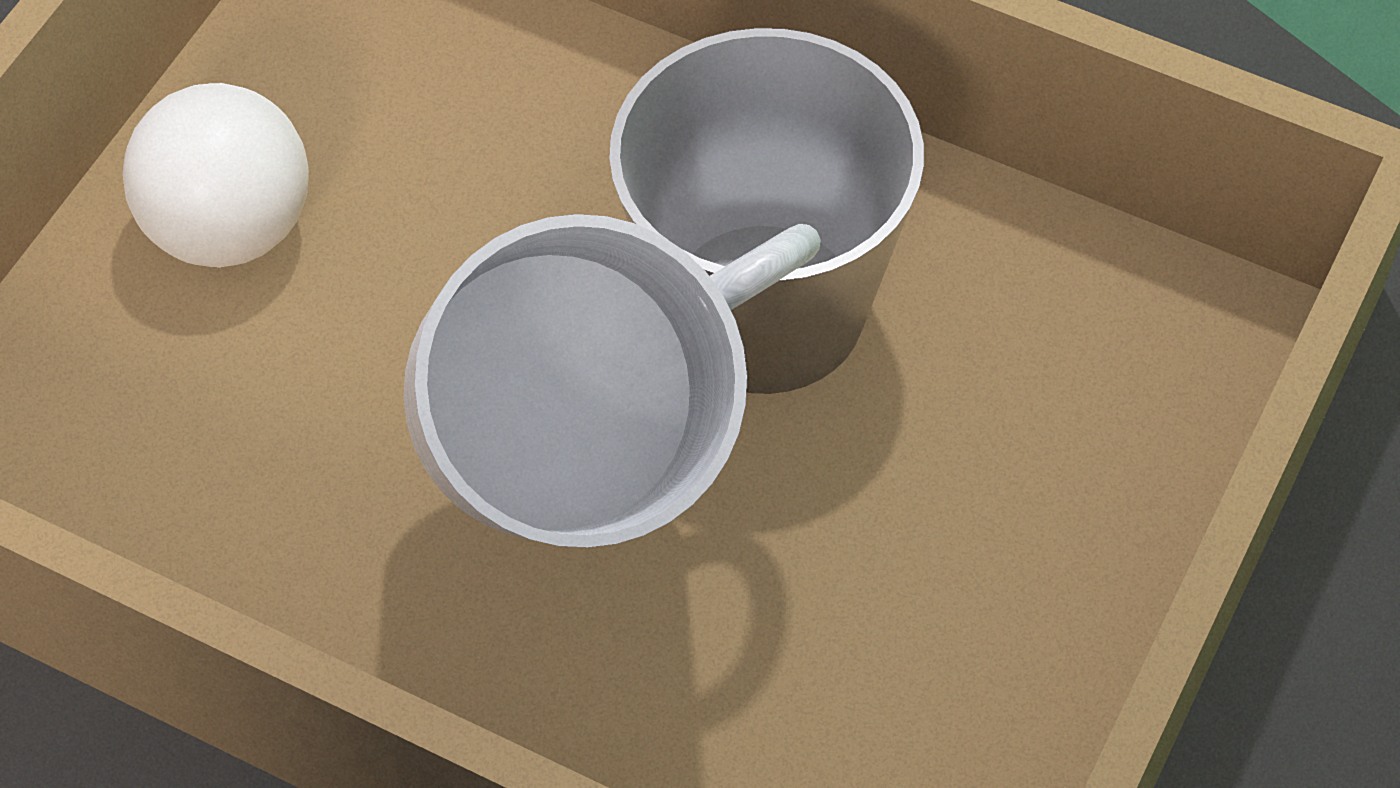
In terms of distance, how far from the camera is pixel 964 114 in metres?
0.879

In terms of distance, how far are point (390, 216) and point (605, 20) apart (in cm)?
10.5

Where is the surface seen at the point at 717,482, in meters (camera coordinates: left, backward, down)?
(-0.005, -0.828, 0.027)

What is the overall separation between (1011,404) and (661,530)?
0.115 meters

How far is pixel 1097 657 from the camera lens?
796 millimetres

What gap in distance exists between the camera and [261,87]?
0.909m

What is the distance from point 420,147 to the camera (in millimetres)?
895

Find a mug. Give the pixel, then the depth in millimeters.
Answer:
(585, 377), 776 millimeters

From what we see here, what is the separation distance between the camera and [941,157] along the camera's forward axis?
0.891 meters

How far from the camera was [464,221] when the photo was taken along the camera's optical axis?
0.879m

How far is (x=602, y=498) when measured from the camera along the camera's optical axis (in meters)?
0.776

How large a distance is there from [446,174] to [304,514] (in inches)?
5.15

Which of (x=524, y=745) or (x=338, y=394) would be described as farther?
(x=338, y=394)

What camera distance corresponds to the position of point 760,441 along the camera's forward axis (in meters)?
0.835

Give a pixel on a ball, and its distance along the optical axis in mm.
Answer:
(215,175), 827 mm

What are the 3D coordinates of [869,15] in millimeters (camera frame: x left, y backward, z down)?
(-53, -862, -118)

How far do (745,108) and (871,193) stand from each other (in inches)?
1.81

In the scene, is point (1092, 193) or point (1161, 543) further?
point (1092, 193)

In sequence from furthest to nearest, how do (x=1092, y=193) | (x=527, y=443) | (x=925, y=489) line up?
(x=1092, y=193) → (x=925, y=489) → (x=527, y=443)
